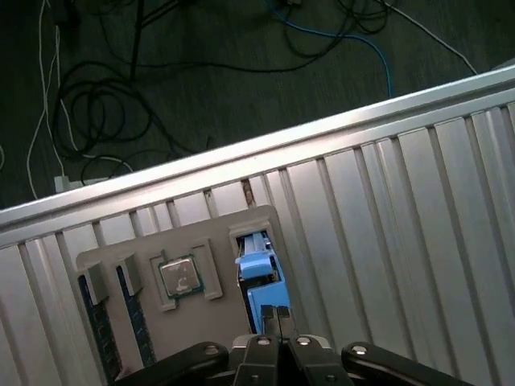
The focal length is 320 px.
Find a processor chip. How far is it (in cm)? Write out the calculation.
Location: (179, 275)
Edges: (174, 260), (185, 293)
Apparent span = √((185 − 174)² + (293 − 260)²) = 35 px
True span ≈ 3.5 cm
Depth = focal length × true span / apparent span = 320 × 3.5 / 35 = 32.0 cm
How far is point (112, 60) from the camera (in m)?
1.145
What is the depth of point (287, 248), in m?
0.328
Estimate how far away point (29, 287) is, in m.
0.325
